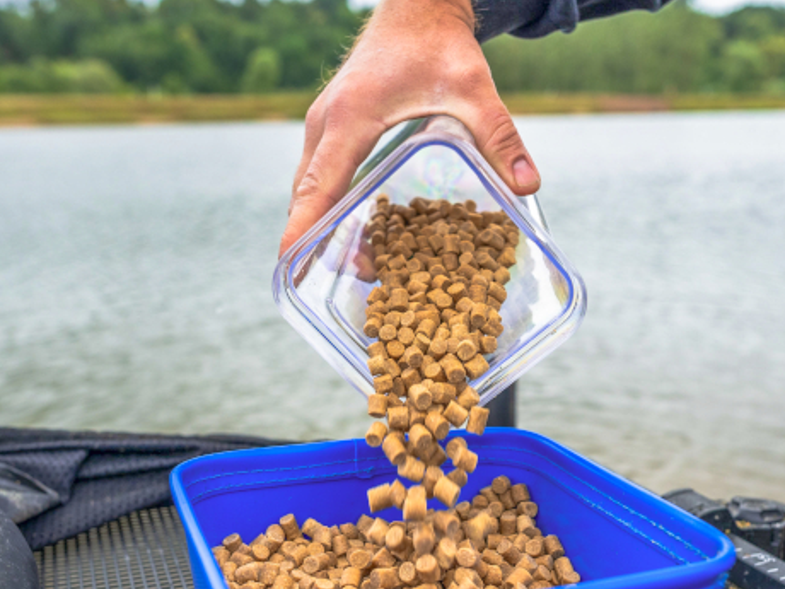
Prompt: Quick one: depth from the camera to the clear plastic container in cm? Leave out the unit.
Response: 62.2

